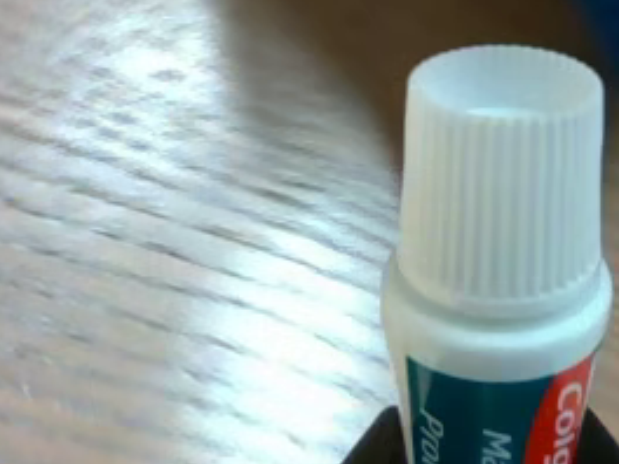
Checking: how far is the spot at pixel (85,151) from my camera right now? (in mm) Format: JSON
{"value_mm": 110}

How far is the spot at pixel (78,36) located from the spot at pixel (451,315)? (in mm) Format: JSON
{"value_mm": 63}

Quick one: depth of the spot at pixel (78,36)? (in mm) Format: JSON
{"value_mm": 101}

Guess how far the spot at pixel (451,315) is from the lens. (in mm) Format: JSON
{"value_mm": 65}

